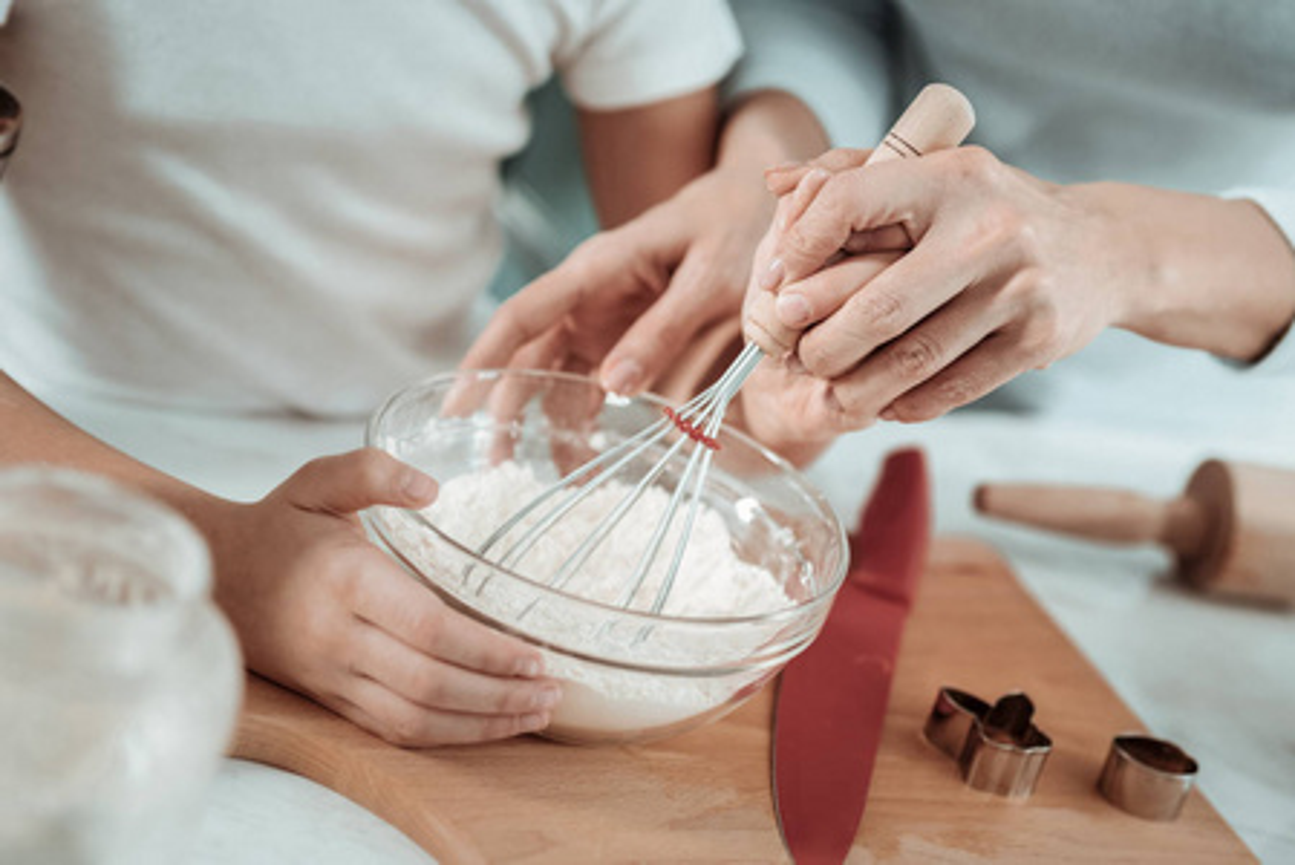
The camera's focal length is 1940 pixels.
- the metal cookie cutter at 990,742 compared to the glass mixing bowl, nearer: The glass mixing bowl.
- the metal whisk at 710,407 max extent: 24 centimeters.
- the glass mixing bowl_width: 18 centimeters.
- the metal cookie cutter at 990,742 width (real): 5 centimeters.
